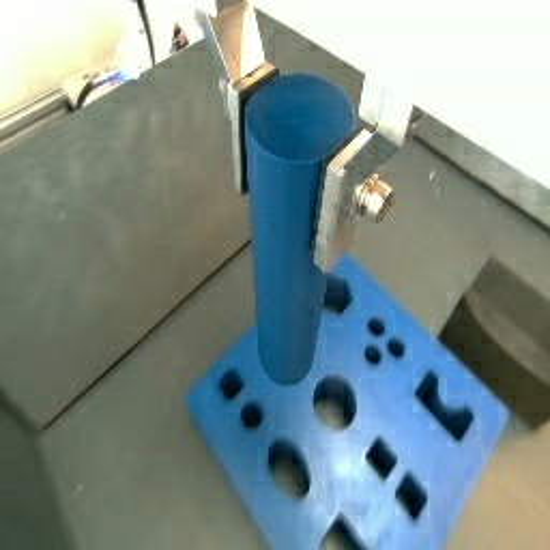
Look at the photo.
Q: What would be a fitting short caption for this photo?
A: Gripper holding blue cylinder above board
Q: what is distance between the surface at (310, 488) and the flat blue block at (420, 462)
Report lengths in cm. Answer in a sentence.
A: Between the surface at (310, 488) and the flat blue block at (420, 462), the distance is 10.3 cm.
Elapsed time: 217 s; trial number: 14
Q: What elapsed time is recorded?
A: The recorded elapsed time is 217 s.
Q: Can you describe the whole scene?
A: A metal gripper holds a blue cylinder upright over a blue board with holes of various shapes. The board rests on a grey surface with a dark, curved-edged block to its right. The background at the top is very bright, with some blurry clutter at the upper left.
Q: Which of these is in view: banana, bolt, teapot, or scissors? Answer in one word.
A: Bolt
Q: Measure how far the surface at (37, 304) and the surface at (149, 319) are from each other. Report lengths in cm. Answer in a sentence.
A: The segment joining the surface at (37, 304) and the surface at (149, 319) has a length of 12.0 cm.
